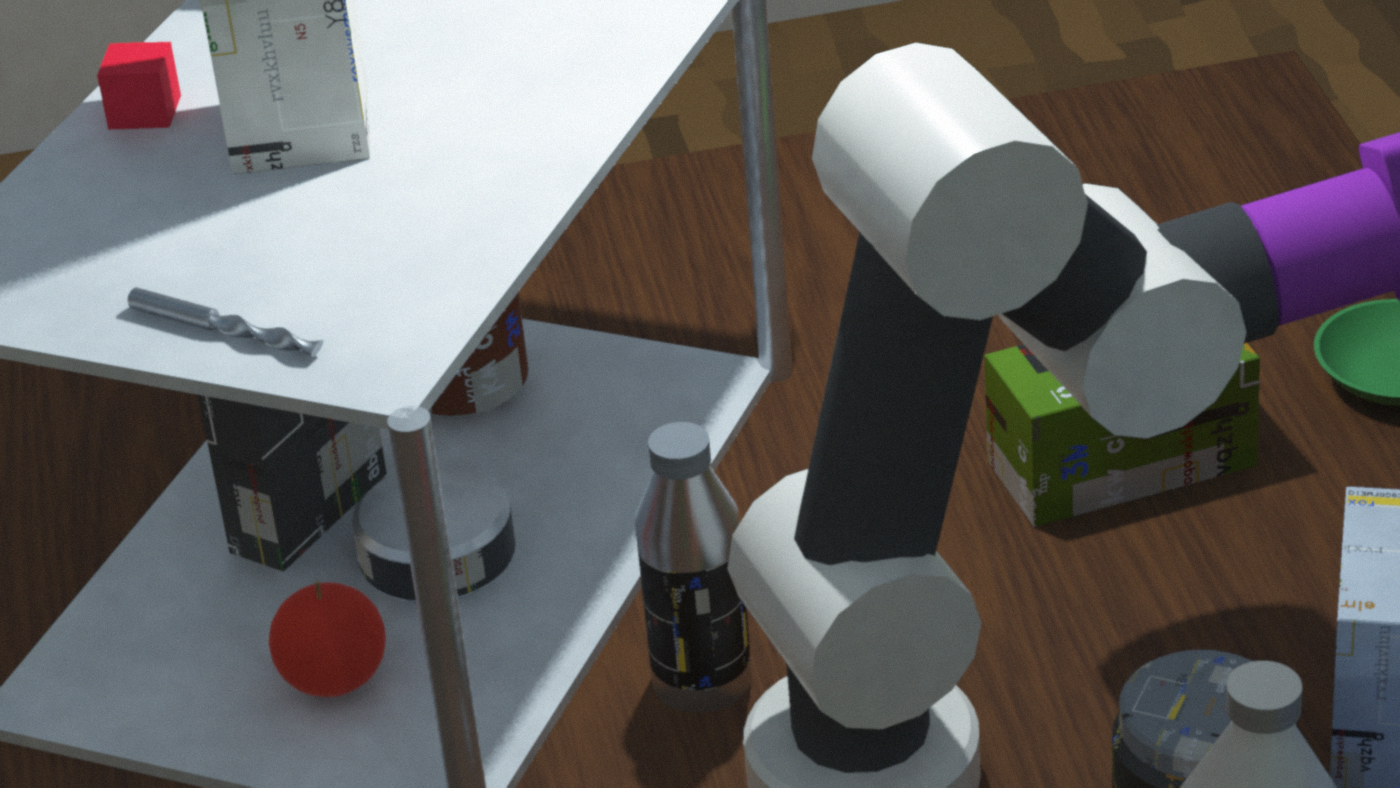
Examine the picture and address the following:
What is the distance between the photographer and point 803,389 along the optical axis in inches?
75.15

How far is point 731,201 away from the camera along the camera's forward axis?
6.818 ft

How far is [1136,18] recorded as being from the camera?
3851mm

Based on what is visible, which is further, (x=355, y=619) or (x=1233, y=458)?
(x=1233, y=458)

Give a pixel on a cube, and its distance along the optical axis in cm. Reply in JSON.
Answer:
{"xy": [139, 85], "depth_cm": 167.4}

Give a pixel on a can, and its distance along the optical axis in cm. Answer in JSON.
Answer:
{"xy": [467, 527], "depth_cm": 175.6}

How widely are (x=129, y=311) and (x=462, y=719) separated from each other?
0.247 metres

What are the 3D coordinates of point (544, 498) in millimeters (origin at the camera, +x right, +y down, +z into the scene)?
(-86, 58, 1830)

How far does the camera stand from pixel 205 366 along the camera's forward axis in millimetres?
1511

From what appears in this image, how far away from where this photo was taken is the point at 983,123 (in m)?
1.415

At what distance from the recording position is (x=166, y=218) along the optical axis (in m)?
1.617

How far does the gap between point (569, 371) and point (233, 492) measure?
0.783ft

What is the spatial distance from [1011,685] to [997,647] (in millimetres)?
31

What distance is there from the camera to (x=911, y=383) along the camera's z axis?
1.474 m

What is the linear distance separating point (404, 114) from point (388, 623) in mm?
273

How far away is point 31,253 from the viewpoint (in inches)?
63.00

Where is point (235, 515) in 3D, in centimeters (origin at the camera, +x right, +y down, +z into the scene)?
(-25.0, 6.5, 178.8)

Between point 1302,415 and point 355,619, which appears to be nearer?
point 355,619

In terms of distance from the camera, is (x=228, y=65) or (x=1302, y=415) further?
(x=1302, y=415)
